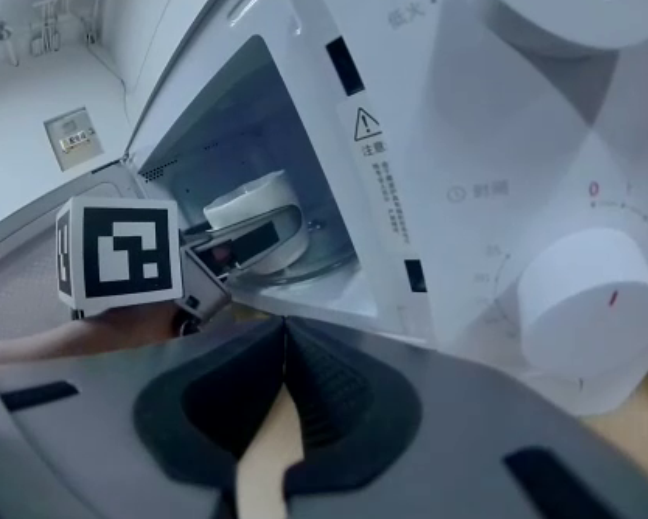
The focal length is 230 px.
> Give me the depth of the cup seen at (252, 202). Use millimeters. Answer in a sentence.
Seen from the camera, the cup seen at (252, 202) lies at a depth of 207 millimeters.
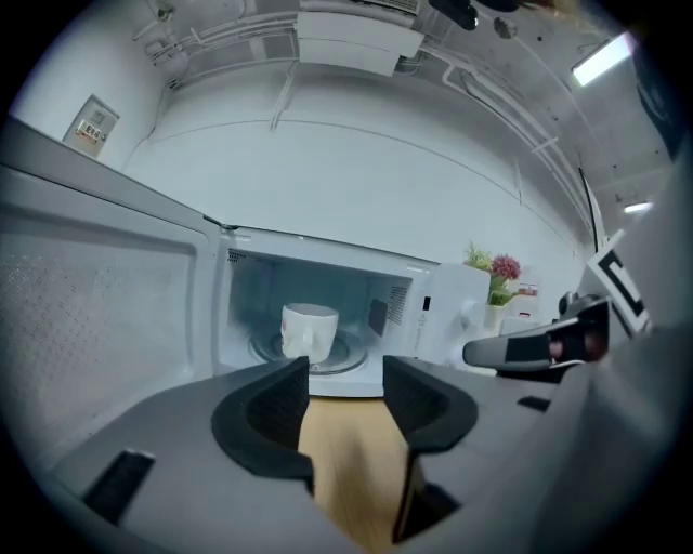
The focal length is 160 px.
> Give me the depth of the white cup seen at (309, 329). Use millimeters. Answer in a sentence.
Seen from the camera, the white cup seen at (309, 329) lies at a depth of 243 millimeters.
